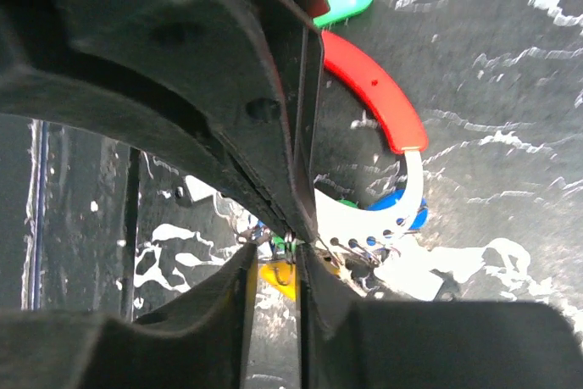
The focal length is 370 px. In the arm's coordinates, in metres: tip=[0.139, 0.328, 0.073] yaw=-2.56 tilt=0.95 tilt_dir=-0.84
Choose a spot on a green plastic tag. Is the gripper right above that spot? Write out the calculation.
Green plastic tag: at (331, 17)
Going straight down, the gripper lands at: (297, 244)
Offset right in the image ≈ 0.023 m
Offset up in the image ≈ 0.118 m
Image right, in the arm's axes = (cos(yaw), sin(yaw)) = (cos(-2.56), sin(-2.56)) = (-0.836, -0.549)
Image up, in the arm's axes = (-sin(yaw), cos(yaw)) = (0.549, -0.836)
Move = offset right × image right + offset up × image up = 0.023 × (-0.836, -0.549) + 0.118 × (0.549, -0.836) = (0.046, -0.111) m
New position = tip + move = (0.139, 0.328) + (0.046, -0.111) = (0.185, 0.217) m
Length of the move = √(0.046² + (-0.111)²) = 0.120 m
Lined up (within 0.02 m)? 0.120 ≥ 0.02, so no
